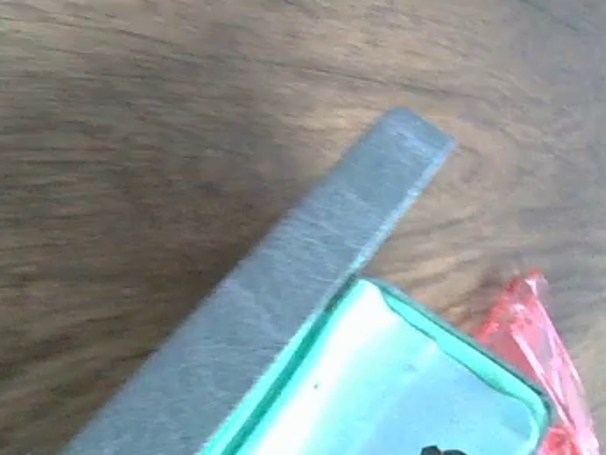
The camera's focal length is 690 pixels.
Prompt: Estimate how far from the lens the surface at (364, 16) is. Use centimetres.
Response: 22.7 centimetres

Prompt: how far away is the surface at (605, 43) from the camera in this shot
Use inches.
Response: 14.3 inches

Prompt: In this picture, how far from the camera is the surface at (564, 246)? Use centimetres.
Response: 33.4 centimetres

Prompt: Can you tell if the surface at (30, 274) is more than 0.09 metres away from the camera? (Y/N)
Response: Y

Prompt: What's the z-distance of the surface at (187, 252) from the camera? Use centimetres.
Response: 17.8 centimetres

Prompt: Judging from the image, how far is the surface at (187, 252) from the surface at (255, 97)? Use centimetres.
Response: 4.9 centimetres

